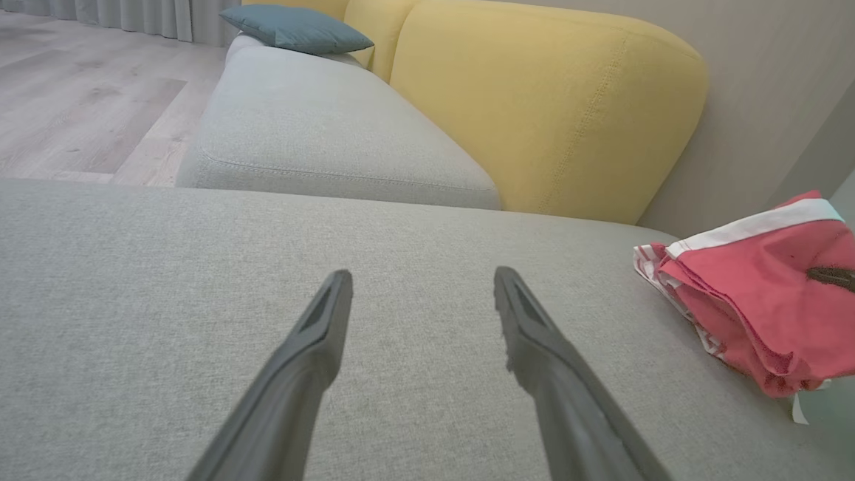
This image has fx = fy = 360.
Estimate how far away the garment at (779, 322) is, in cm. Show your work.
Physical size: about 15.2 cm
Edges: (747, 217), (801, 390)
Size in the image = sqrt((801 - 747)^2 + (390 - 217)^2) = 181 px
Distance from the camera = focal length * physical size / size in the image = 360 * 15.2 / 181 = 30.2 cm
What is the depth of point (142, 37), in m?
2.640
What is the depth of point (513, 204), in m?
0.753
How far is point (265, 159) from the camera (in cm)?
53.6
